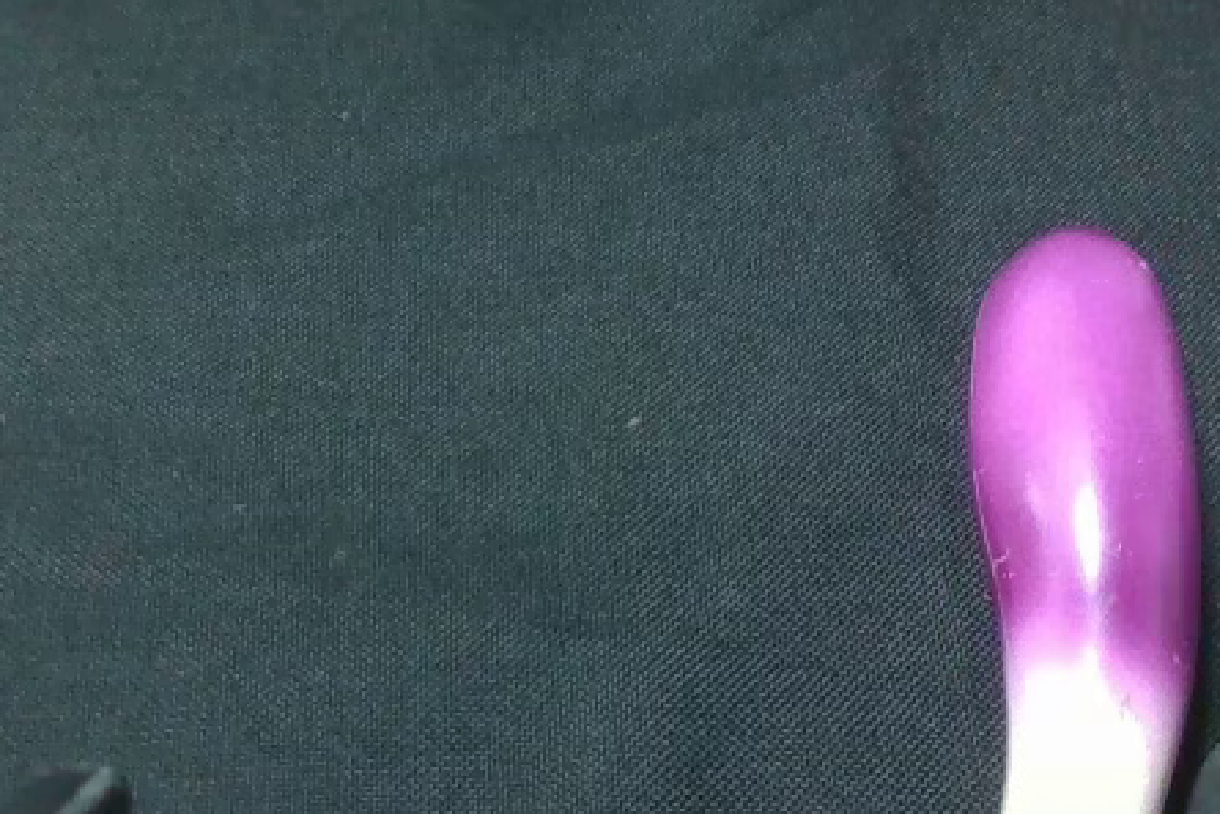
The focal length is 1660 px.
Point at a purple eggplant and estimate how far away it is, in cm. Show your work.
Location: (1084, 439)
Opposite edges: (1005, 650), (1194, 652)
Size in pixels = sqrt((1194 - 1005)**2 + (652 - 650)**2) = 189 px
Actual size ~ 3.9 cm
Distance = focal length * actual size / size in pixels = 1660 * 3.9 / 189 = 34.3 cm
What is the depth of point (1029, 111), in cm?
47.2
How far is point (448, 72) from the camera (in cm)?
48.7
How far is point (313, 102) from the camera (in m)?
0.482
